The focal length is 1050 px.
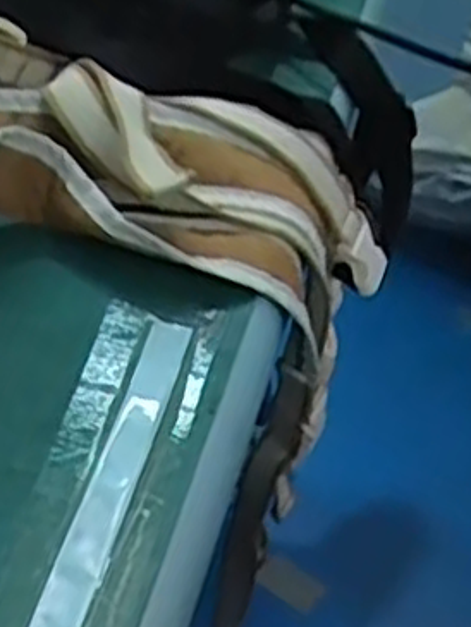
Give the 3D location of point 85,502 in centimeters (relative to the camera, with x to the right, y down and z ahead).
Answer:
(-6.1, 7.7, 42.0)

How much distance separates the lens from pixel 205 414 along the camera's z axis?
17.73 inches

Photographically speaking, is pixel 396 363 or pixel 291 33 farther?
pixel 396 363

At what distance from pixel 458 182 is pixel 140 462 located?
1155mm

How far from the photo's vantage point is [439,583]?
4.221ft

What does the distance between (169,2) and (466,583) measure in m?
0.921

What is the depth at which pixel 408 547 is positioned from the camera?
1316 millimetres

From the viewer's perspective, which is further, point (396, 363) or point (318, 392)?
point (396, 363)

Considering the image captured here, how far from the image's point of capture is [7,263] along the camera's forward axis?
20.44 inches

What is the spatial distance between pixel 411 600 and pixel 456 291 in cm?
48.0

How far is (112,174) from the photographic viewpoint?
1.741 feet

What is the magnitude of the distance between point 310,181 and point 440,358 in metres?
0.991

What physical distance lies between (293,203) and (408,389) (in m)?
0.961

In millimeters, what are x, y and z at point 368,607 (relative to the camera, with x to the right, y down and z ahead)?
(154, 341, 1218)

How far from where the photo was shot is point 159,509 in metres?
0.422

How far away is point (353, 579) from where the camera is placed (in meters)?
1.259

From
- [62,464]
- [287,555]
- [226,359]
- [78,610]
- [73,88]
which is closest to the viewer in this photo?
[78,610]

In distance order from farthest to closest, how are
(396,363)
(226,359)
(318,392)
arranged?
1. (396,363)
2. (318,392)
3. (226,359)

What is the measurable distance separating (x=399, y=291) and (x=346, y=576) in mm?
454

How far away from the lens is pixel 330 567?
4.121 ft

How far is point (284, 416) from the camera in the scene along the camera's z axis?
0.616 metres

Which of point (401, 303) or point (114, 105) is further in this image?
point (401, 303)

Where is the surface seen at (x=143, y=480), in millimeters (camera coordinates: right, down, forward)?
(-38, 68, 428)
